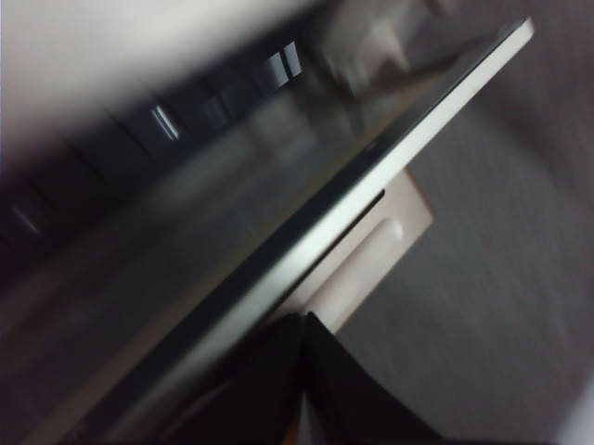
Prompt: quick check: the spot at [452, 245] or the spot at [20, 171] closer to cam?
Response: The spot at [20, 171] sits closer.

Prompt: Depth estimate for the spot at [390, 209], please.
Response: 14.2 centimeters.

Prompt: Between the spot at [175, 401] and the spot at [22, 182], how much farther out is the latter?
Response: Close to 11.5 centimeters.

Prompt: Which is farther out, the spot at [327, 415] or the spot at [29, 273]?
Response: The spot at [29, 273] is deeper.

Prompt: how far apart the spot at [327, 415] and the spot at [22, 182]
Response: Straight line: 19.8 centimeters.

